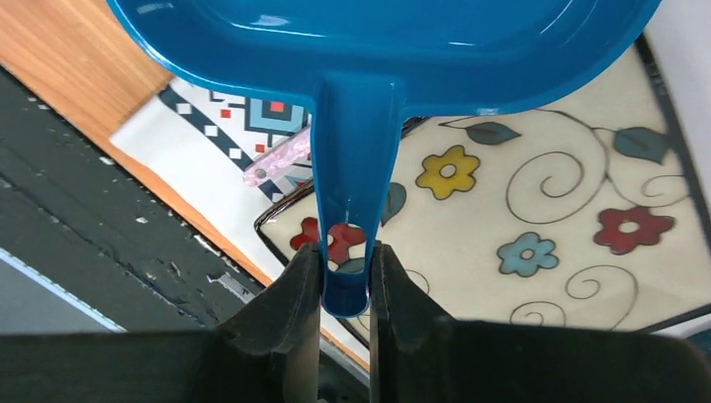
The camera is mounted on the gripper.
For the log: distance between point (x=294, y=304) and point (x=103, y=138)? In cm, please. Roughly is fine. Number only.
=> 21
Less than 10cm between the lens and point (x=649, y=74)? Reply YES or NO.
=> NO
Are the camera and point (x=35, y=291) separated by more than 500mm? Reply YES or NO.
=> NO
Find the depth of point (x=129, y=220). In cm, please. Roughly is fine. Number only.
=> 27
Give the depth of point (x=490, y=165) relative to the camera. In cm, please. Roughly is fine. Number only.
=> 23
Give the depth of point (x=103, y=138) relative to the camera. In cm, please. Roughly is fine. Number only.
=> 24
